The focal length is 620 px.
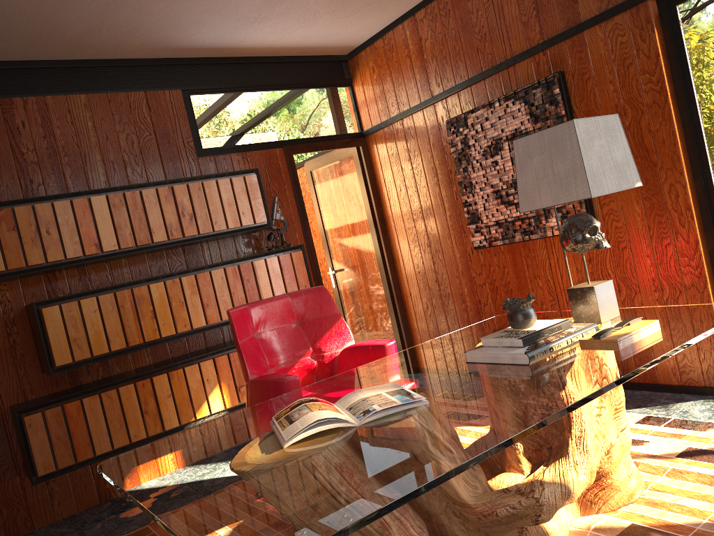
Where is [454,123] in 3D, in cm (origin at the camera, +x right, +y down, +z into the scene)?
(63, -93, 399)

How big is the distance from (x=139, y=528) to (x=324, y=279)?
3.12 metres

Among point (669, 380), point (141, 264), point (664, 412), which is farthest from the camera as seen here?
point (141, 264)

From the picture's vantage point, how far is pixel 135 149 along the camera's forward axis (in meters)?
3.87

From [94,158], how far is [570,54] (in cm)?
279

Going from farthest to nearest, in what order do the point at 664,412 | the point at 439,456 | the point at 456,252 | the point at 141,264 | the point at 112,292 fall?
the point at 456,252 → the point at 141,264 → the point at 112,292 → the point at 664,412 → the point at 439,456

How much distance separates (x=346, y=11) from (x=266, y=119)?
0.95 metres

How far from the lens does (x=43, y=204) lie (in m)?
3.26

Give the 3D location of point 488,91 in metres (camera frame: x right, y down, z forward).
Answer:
(0.81, -1.08, 3.79)

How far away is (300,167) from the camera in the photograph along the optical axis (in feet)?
18.8

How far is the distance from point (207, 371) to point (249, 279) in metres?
0.62

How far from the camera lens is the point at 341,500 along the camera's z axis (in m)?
1.21

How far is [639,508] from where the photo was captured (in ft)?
7.06

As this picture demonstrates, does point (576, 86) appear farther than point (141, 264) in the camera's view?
No

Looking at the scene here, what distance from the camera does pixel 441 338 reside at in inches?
107

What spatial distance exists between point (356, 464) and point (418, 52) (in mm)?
3426

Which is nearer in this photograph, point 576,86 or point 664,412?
point 664,412

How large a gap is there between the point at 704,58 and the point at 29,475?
3861 mm

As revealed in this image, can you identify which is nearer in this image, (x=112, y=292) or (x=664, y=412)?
(x=664, y=412)

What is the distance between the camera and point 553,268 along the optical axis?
367 centimetres

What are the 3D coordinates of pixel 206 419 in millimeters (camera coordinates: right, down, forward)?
(-889, 894, 3660)

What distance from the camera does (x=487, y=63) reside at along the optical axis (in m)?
3.75

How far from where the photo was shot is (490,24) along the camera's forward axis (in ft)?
12.1
